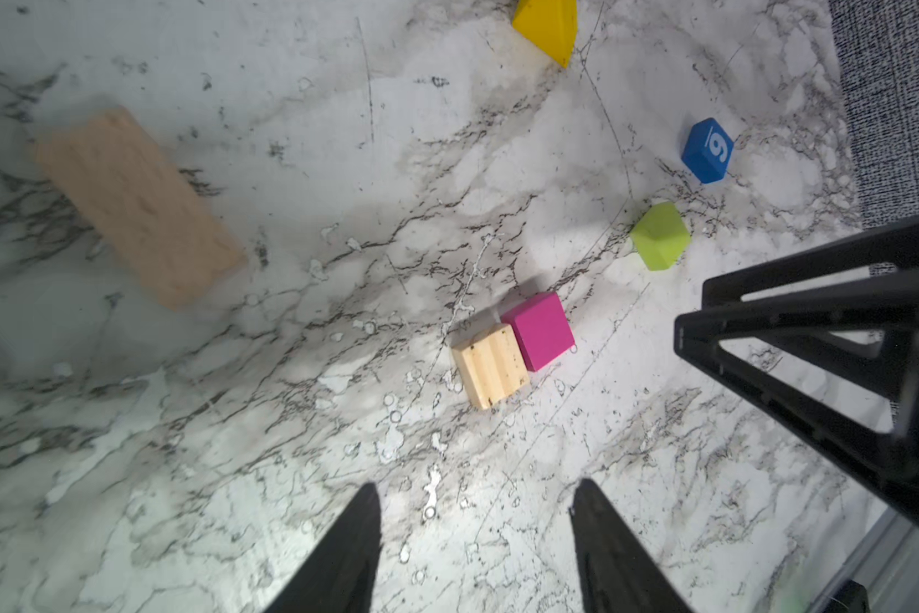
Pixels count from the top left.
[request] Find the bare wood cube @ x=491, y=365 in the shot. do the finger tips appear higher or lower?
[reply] Lower
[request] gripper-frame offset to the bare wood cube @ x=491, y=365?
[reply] 0.9 centimetres right, 2.2 centimetres down and 8.3 centimetres forward
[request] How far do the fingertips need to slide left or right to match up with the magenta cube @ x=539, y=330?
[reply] 3.5 centimetres right
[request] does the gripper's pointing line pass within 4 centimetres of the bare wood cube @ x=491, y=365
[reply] Yes
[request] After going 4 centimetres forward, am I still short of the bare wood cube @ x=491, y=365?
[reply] Yes
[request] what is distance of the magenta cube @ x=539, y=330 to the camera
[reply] 19.0 centimetres
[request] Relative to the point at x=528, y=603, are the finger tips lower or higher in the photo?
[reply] Higher
